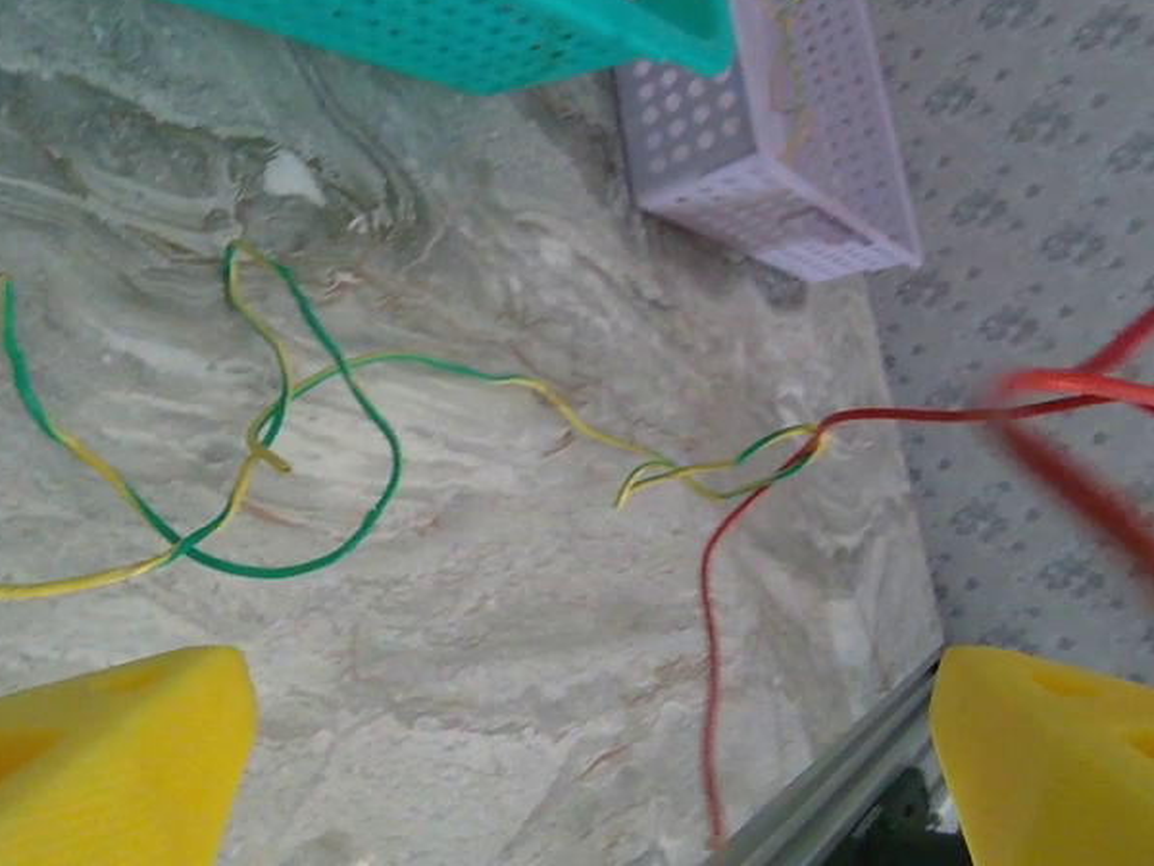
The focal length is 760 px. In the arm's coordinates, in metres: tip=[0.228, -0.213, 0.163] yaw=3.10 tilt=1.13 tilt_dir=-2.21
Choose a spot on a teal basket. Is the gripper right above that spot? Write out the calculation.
Teal basket: pixel (479, 18)
Spot straight below the gripper: (125, 700)
Gap right in the picture ≈ 0.037 m
Gap up in the picture ≈ 0.207 m
Picture right, in the arm's axes = (cos(yaw), sin(yaw)) = (cos(3.10), sin(3.10)) = (-0.999, 0.042)
Picture up, in the arm's axes = (-sin(yaw), cos(yaw)) = (-0.042, -0.999)
Move = gap right × picture right + gap up × picture up = 0.037 × (-0.999, 0.042) + 0.207 × (-0.042, -0.999) = (-0.046, -0.205) m
Goal = tip + move = (0.228, -0.213) + (-0.046, -0.205) = (0.182, -0.418) m
Distance to move = √((-0.046)² + (-0.205)²) = 0.210 m
Lined up (within 0.02 m)? 0.210 ≥ 0.02, so no
